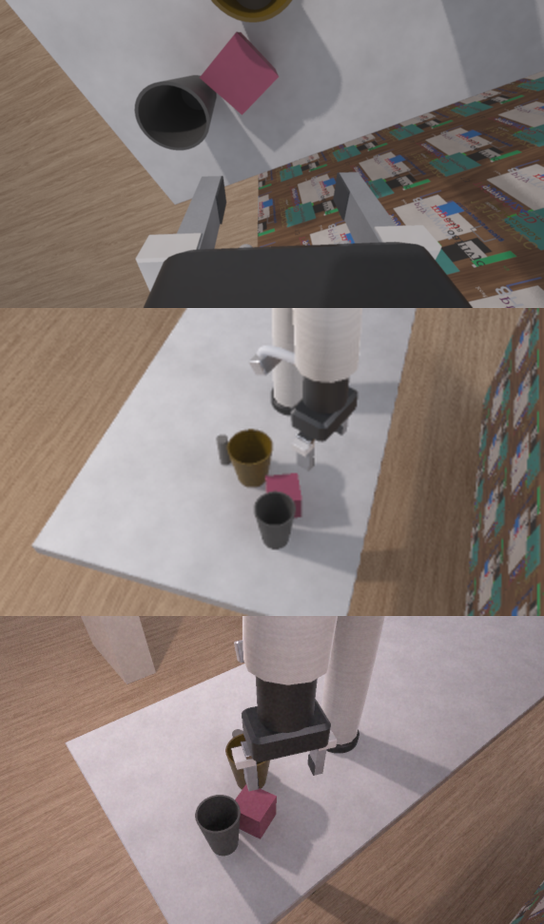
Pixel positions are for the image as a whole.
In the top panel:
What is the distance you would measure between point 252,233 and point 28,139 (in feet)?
4.457

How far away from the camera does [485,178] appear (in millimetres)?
586

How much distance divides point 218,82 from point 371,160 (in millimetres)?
740

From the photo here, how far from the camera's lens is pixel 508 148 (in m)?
0.635

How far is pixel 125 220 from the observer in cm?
144.2

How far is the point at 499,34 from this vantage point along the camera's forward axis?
0.856 ft

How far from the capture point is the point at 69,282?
172.4 cm

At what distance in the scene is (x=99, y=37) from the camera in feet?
0.798

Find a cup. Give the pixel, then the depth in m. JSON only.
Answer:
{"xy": [176, 112], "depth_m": 0.253}

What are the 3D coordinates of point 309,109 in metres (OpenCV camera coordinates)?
(0.050, -0.061, 0.294)

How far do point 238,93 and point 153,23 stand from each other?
12.6 cm

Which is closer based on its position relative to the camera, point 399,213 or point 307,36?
point 307,36

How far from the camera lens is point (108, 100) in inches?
10.86

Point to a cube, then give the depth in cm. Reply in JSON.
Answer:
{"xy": [240, 73], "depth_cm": 21.5}

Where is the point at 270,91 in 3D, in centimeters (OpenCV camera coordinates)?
(-0.1, -8.1, 28.0)

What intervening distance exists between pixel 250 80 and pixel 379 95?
179 millimetres

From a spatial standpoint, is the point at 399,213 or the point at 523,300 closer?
the point at 523,300

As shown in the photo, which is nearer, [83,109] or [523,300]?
[523,300]

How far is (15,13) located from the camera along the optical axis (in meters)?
0.881
